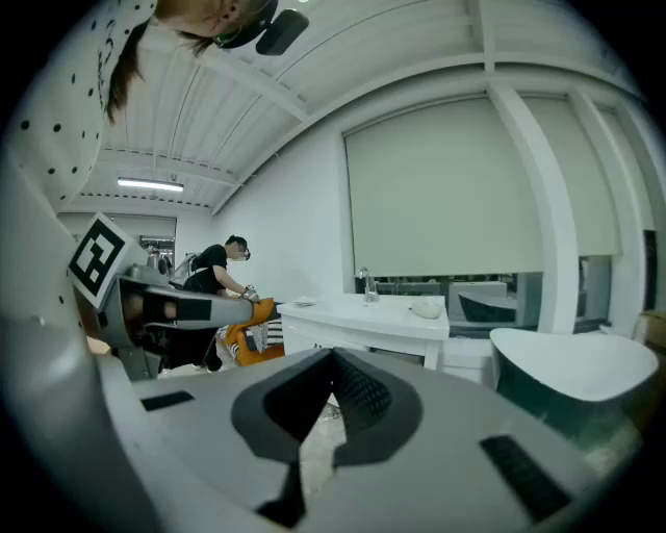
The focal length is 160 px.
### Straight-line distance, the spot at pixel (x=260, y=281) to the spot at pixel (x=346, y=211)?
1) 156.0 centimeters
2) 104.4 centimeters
1

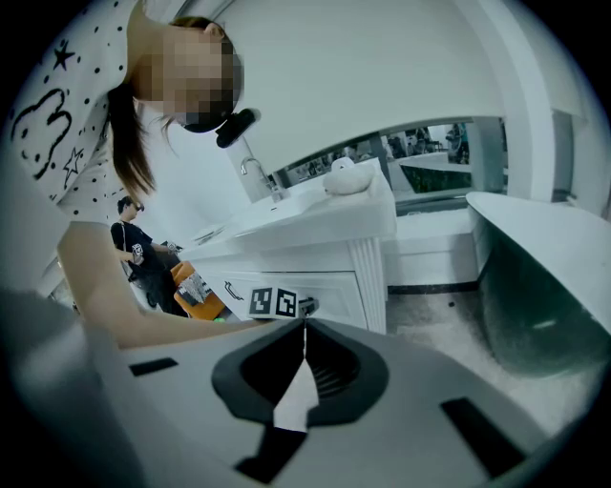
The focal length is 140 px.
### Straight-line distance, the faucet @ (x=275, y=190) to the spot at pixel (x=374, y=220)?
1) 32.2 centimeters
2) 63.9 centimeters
2

